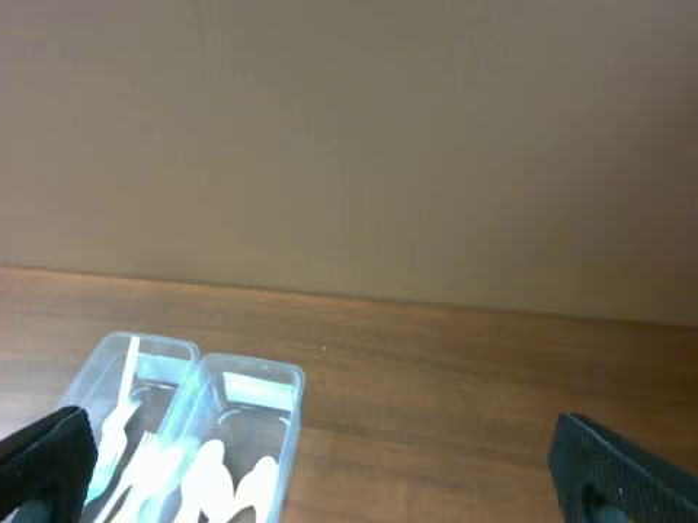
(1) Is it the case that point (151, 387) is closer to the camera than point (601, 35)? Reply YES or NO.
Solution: NO
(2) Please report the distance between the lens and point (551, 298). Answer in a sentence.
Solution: Point (551, 298) sits about 0.729 m away.
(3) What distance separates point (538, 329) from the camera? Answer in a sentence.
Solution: I'd say 0.727 m.
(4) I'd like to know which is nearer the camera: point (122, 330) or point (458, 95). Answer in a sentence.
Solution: Pretty sure it's point (458, 95).
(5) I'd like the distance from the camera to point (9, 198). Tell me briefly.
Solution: Approximately 0.703 m.
